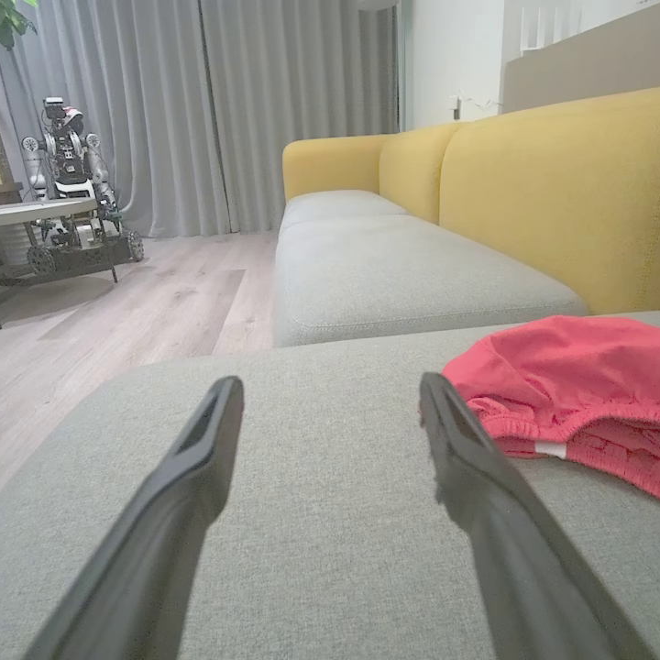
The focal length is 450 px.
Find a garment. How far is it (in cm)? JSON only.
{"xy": [619, 395], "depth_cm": 31.1}
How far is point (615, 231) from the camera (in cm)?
76.3
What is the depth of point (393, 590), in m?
0.253
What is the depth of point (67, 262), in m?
2.687
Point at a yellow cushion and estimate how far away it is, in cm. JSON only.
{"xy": [640, 191], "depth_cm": 70.7}
